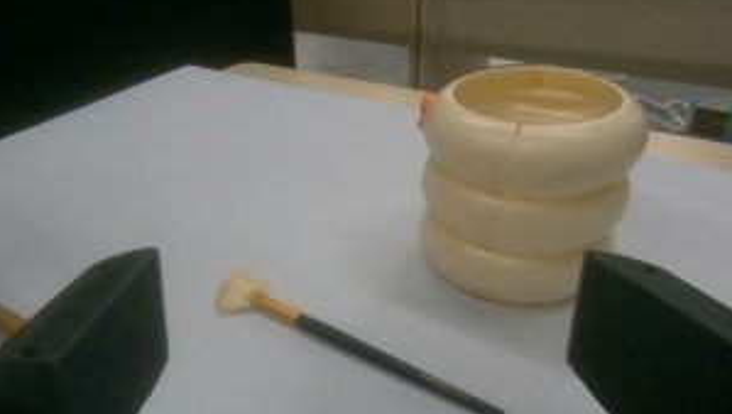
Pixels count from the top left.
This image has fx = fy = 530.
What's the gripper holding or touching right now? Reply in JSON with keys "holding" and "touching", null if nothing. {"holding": null, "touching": null}
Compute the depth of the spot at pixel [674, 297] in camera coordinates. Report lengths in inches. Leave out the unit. 3.2
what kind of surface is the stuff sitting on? A pale, bluish-white tabletop
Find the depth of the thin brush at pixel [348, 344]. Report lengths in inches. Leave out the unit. 10.3
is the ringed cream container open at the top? Yes, it's open.
